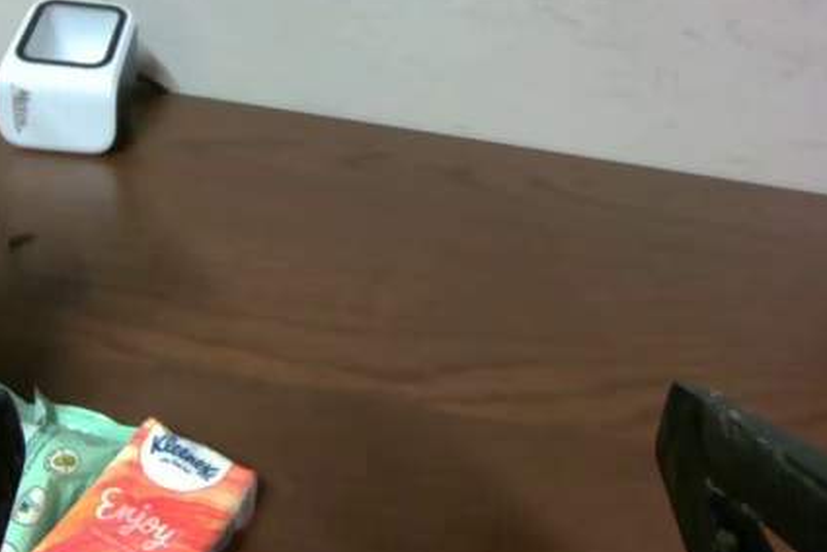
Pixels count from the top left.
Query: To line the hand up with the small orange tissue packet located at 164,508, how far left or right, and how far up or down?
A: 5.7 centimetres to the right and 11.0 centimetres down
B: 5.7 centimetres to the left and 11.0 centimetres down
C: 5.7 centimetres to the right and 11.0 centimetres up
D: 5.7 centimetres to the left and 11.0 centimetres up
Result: B
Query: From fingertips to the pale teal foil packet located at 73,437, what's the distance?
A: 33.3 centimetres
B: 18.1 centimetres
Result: B
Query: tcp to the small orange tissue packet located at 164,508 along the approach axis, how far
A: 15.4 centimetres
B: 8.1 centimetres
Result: B
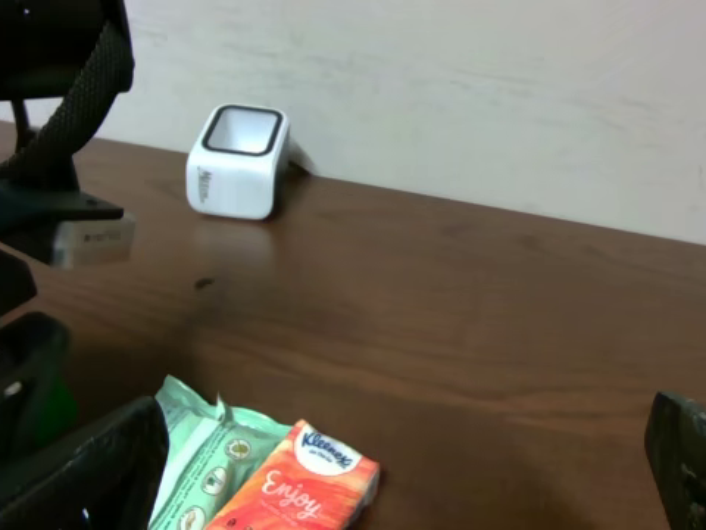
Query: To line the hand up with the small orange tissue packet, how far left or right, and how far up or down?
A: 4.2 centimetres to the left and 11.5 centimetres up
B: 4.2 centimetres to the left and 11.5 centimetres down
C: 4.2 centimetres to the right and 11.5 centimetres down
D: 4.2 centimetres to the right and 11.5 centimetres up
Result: B
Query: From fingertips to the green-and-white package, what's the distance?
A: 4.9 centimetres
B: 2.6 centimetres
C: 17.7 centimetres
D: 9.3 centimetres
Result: C
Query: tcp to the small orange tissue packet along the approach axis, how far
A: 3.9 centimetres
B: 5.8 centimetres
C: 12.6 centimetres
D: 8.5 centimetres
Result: D
